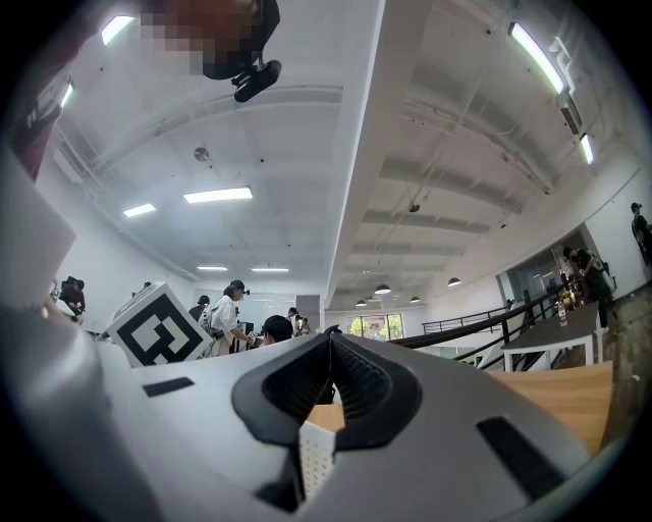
From the viewpoint, the surface at (304, 277) is farther than the surface at (398, 165) by approximately 345 cm.
The surface at (322, 172) sits 269 cm from the camera.
Measured from the camera, the farther of the surface at (450, 140) and the surface at (221, 260) is the surface at (221, 260).
